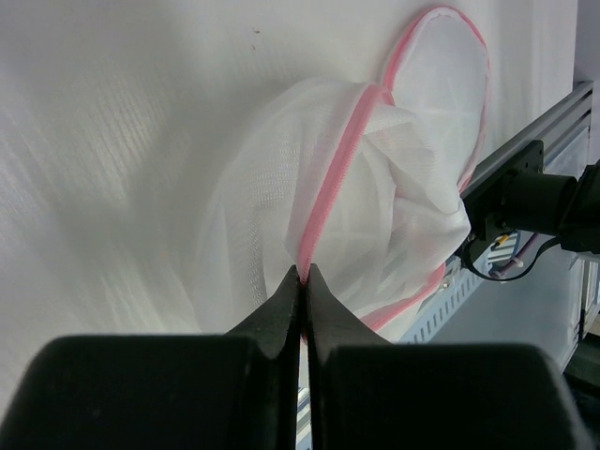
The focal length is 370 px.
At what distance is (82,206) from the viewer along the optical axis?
6.22 inches

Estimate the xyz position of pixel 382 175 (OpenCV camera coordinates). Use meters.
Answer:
(0.050, -0.033, 0.238)

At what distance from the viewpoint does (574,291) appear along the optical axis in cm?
70.6

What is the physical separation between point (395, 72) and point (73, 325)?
0.25m

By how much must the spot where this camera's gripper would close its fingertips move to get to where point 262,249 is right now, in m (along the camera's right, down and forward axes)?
(-0.020, -0.007, 0.038)

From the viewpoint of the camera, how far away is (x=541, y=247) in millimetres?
452

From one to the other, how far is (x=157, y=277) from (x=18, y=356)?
2.51 inches

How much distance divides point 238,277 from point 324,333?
0.377 feet

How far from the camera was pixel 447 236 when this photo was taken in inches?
9.69

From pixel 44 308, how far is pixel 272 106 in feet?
0.48

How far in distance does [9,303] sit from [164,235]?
0.219ft

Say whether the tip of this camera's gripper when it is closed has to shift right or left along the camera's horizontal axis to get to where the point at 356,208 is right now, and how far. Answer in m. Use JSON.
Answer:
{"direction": "right", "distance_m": 0.035}

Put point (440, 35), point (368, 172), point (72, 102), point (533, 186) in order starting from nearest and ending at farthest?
point (72, 102), point (368, 172), point (440, 35), point (533, 186)

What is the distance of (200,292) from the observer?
0.20 metres

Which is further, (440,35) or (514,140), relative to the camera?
(514,140)

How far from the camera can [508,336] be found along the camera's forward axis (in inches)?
20.50

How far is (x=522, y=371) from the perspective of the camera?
32 millimetres

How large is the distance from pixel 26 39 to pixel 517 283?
559 millimetres

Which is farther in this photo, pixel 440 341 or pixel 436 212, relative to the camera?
pixel 440 341

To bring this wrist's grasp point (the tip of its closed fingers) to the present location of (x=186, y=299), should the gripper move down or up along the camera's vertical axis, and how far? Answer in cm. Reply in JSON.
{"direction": "down", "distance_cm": 2.1}

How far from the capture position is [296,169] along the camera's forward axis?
0.19m

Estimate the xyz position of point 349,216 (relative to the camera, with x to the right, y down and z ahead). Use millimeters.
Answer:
(29, -7, 241)

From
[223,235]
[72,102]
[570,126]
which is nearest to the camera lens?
[72,102]

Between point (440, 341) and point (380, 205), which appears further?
point (440, 341)

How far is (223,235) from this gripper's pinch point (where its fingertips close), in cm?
6.0

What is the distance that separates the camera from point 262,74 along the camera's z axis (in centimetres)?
20.1

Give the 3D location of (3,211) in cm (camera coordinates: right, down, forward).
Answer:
(-11.7, -0.6, 14.1)
